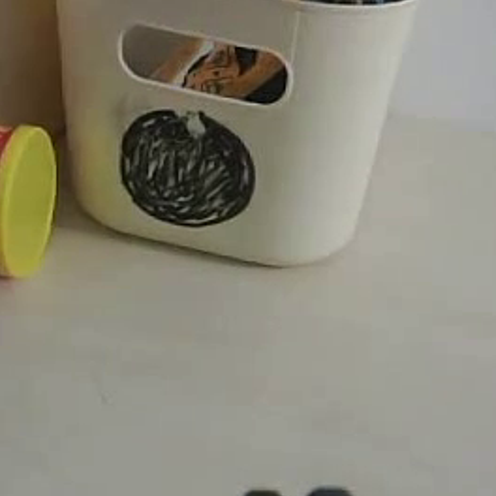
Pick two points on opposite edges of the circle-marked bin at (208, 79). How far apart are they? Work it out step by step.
Actual size ≈ 15.9 cm
Edges: (64, 79), (395, 79)
Size in the image = 395 - 64 = 331 px
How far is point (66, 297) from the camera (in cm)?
44.1
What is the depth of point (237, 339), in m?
0.43
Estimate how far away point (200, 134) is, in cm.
44.0
